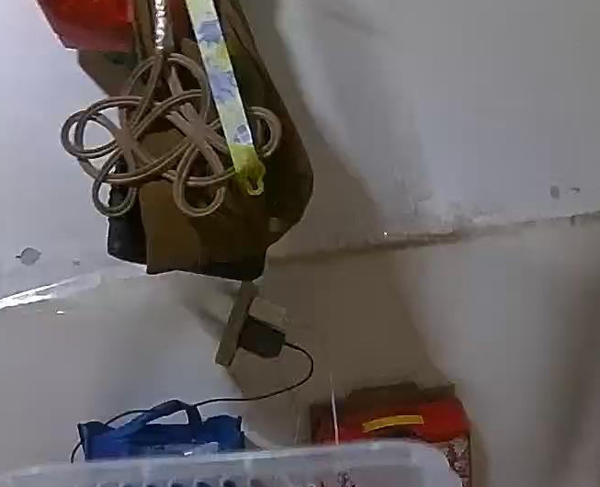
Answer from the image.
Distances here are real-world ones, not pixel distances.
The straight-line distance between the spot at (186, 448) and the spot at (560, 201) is 757 millimetres.
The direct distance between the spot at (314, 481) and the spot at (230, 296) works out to 733 millimetres.
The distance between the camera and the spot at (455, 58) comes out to 1138 millimetres.
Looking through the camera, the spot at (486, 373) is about 1118 millimetres away.
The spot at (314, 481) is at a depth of 345 millimetres.
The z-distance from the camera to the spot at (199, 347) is 1054 millimetres.
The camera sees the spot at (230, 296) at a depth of 1068 millimetres.
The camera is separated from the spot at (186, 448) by 962 millimetres.
